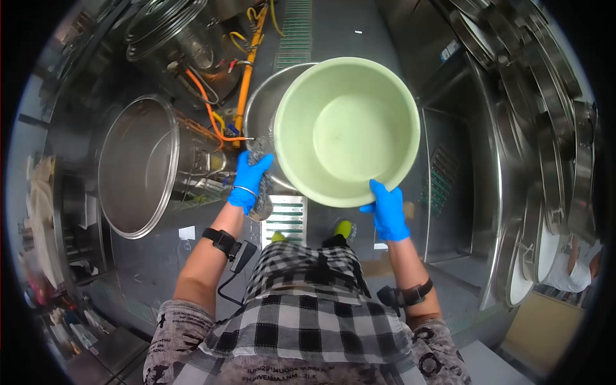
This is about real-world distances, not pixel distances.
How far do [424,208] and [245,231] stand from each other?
126.4 centimetres

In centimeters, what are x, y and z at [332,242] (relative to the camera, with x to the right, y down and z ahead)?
(14.4, 28.5, 111.9)

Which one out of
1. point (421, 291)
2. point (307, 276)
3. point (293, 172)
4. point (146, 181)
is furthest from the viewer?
point (146, 181)

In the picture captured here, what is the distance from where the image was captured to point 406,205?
4.145 feet

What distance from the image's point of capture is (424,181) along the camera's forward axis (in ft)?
4.172

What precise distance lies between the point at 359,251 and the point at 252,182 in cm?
102.9

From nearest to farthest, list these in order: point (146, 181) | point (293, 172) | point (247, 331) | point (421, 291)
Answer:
point (247, 331) → point (421, 291) → point (293, 172) → point (146, 181)

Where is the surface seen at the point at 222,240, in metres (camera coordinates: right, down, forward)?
(-0.155, 0.086, 0.328)

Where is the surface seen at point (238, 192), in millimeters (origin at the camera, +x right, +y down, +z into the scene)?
(-136, -1, 373)

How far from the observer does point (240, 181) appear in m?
0.400

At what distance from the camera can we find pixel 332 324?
196mm

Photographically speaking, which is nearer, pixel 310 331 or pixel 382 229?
pixel 310 331

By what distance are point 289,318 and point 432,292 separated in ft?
0.911

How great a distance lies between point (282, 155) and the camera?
17.94 inches

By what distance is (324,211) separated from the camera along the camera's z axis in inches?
50.65

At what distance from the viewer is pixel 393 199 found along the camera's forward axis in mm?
330

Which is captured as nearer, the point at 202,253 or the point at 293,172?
the point at 202,253

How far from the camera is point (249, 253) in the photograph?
0.366 metres

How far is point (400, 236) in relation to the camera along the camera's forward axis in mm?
308

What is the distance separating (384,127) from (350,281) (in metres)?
0.386

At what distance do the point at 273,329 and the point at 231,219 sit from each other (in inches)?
9.09

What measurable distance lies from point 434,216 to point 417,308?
1.276m

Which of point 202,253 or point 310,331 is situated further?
point 202,253
